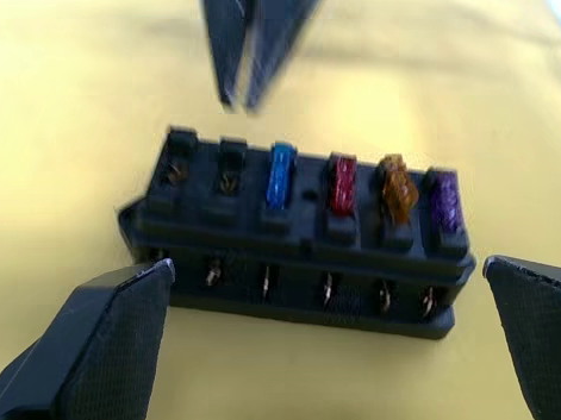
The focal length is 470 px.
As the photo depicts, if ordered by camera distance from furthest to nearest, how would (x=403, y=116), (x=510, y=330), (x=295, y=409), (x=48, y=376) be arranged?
(x=403, y=116), (x=295, y=409), (x=510, y=330), (x=48, y=376)

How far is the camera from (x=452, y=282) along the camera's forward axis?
12.6cm

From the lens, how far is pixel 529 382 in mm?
84

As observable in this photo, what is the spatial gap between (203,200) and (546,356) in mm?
86

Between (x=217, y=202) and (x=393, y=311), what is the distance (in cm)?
5.8

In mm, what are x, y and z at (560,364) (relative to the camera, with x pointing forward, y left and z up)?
(74, -45, -25)

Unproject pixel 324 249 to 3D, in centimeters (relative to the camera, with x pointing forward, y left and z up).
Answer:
(12.2, -1.1, -1.0)

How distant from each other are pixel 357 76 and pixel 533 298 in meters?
0.160

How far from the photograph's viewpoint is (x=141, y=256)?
0.130 m

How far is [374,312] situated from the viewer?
0.432 ft

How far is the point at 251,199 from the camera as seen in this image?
12.9 centimetres

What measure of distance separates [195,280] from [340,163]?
0.169 feet

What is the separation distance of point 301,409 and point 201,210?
5.8cm

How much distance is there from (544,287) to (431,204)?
56 mm

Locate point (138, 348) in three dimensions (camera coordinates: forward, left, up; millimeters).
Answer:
(79, 24, -23)

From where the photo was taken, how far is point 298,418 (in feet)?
0.387

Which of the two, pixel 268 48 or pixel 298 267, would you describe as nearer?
pixel 268 48

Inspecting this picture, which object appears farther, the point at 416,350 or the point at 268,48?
the point at 416,350

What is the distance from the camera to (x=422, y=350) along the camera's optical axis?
0.135 metres

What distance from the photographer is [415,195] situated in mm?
121

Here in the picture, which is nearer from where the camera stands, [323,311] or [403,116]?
[323,311]

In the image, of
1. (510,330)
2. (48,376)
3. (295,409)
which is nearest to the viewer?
(48,376)

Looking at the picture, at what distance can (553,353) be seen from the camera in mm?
76
